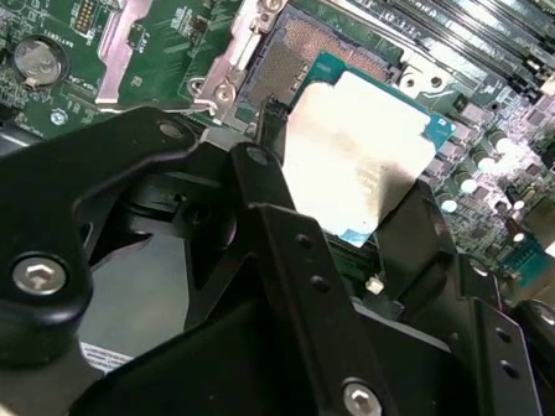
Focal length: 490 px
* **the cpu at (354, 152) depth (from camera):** 14 centimetres.
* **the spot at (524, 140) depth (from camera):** 23 centimetres.
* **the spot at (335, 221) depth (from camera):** 16 centimetres.
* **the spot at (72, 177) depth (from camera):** 8 centimetres.
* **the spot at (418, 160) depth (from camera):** 15 centimetres.
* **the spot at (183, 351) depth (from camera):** 7 centimetres.
